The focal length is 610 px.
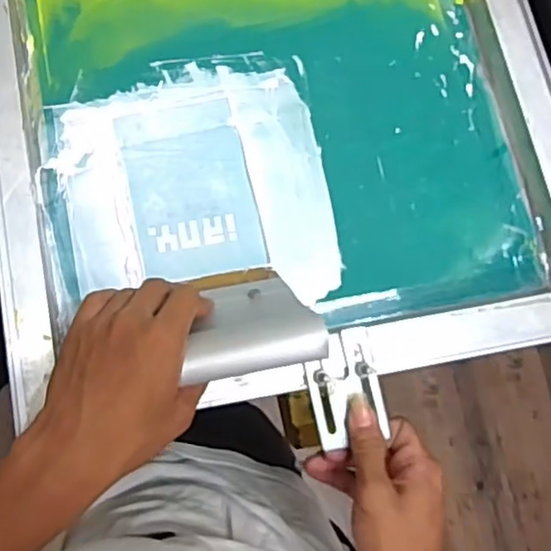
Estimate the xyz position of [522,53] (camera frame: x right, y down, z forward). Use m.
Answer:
(0.200, -0.187, 0.538)

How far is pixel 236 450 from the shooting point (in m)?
0.67

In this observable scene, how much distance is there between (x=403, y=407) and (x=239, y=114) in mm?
1058

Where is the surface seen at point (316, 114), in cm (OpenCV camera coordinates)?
(3.3, -13.9, 52.8)

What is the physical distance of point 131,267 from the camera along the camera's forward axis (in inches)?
19.01

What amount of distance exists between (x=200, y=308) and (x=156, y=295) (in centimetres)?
3.0

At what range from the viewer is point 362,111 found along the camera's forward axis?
536 millimetres

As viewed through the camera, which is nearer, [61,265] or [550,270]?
[61,265]

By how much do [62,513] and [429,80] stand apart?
441 mm

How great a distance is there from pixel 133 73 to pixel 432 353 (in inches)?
12.81

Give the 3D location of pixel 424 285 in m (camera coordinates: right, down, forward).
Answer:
(0.114, 0.004, 0.530)

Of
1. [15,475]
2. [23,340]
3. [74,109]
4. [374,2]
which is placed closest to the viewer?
[15,475]

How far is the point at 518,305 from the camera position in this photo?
51.7cm

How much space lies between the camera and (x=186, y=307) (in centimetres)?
38.1

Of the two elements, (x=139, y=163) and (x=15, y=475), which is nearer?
(x=15, y=475)

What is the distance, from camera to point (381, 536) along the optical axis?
17.10 inches

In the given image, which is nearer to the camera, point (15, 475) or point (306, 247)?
point (15, 475)

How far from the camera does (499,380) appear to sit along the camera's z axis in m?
1.48

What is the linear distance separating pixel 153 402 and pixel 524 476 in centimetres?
132.6

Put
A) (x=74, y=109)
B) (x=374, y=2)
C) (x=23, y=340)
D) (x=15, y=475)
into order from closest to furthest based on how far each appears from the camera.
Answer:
(x=15, y=475)
(x=23, y=340)
(x=74, y=109)
(x=374, y=2)

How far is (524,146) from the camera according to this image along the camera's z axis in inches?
21.21

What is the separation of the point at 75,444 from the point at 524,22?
485 millimetres

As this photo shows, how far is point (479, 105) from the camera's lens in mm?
555
